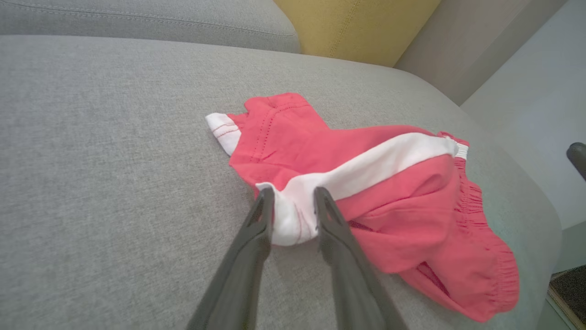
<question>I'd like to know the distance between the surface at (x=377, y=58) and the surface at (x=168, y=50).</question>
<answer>55.5 cm</answer>
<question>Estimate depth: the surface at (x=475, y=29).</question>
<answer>54.3 cm</answer>
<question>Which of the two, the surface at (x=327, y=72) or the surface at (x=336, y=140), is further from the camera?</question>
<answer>The surface at (x=327, y=72)</answer>
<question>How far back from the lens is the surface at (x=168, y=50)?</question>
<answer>23.8 cm</answer>
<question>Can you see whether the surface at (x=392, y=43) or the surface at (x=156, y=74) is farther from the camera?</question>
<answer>The surface at (x=392, y=43)</answer>
